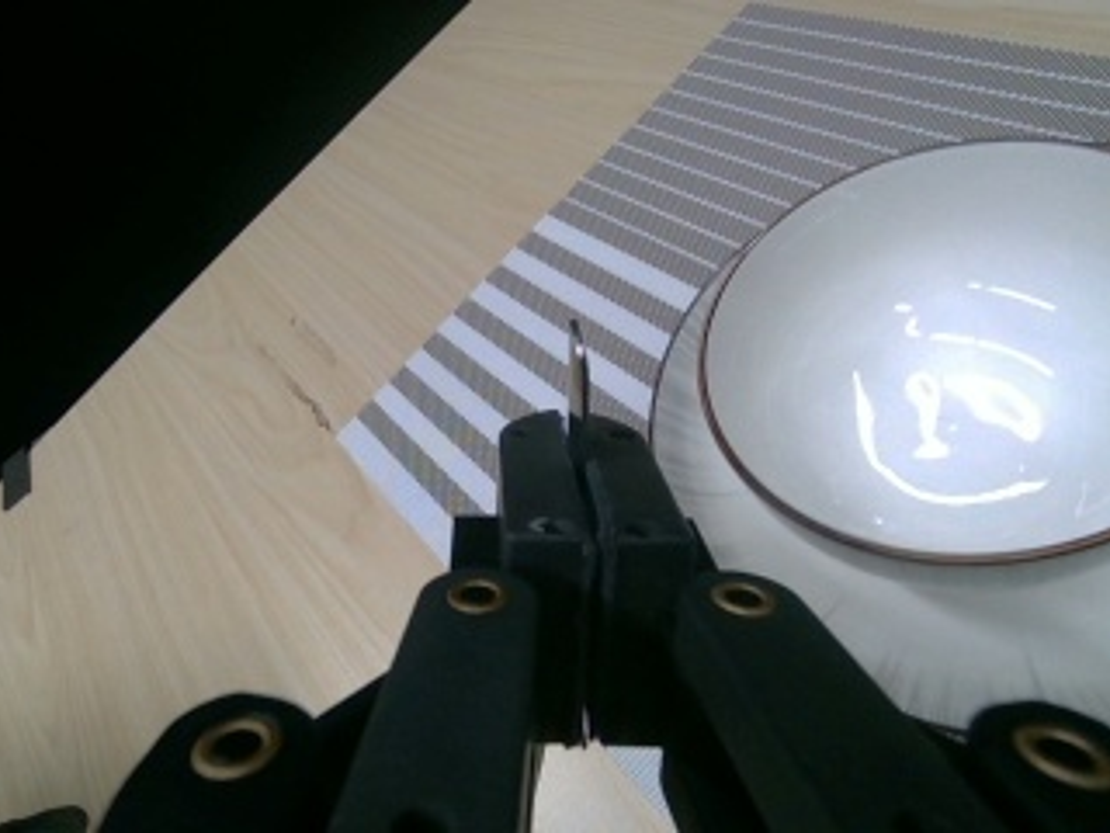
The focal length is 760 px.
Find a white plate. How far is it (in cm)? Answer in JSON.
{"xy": [1083, 629], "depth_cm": 18.7}
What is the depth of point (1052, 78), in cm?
27.7
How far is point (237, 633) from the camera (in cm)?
33.2
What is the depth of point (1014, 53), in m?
0.289
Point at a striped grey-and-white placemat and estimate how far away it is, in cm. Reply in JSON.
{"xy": [813, 95], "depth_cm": 32.7}
